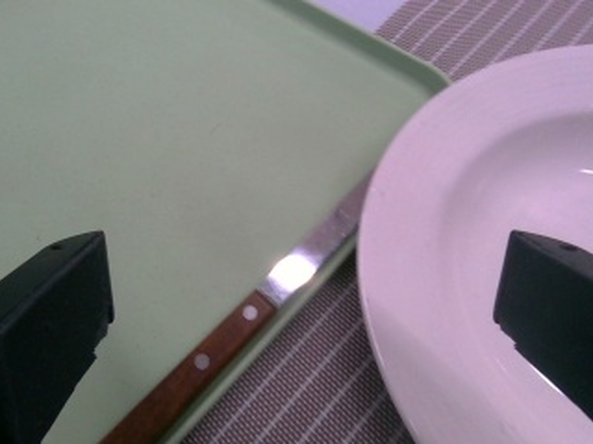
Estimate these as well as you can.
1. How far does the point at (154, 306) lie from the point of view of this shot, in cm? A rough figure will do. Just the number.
18
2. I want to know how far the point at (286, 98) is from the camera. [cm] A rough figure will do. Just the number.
23
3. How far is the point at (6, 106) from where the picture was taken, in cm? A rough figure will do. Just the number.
23
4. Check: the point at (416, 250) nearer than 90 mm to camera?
No
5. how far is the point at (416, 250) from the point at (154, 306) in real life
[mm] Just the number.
116
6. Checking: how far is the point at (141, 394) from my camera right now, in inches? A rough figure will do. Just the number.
6
